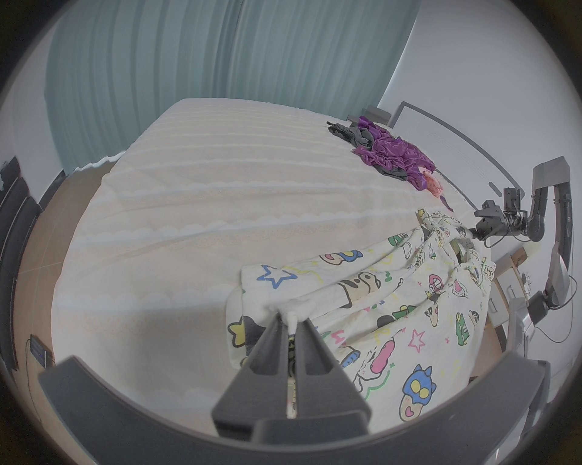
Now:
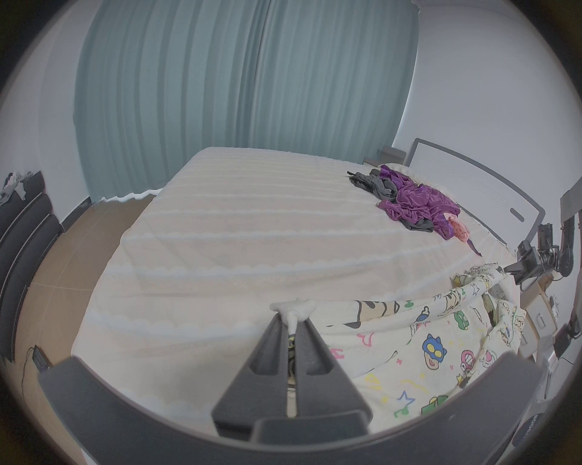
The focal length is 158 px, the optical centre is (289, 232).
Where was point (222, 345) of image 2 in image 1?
[198, 240]
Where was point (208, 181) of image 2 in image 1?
[185, 125]
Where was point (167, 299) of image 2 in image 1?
[148, 211]
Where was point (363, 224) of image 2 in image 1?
[336, 162]
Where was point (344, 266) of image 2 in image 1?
[314, 187]
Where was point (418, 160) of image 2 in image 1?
[402, 123]
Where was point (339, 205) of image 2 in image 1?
[314, 145]
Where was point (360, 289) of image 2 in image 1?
[328, 204]
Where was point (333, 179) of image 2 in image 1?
[311, 127]
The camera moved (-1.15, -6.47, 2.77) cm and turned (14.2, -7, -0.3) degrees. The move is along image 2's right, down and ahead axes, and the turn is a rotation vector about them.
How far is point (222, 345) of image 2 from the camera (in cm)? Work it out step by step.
Same point in image 1: (198, 240)
Lens distortion: too large to triangulate
Estimated depth ≈ 12.5 cm
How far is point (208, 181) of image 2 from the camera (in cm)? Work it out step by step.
Same point in image 1: (185, 125)
Lens distortion: too large to triangulate
Estimated depth ≈ 43.3 cm
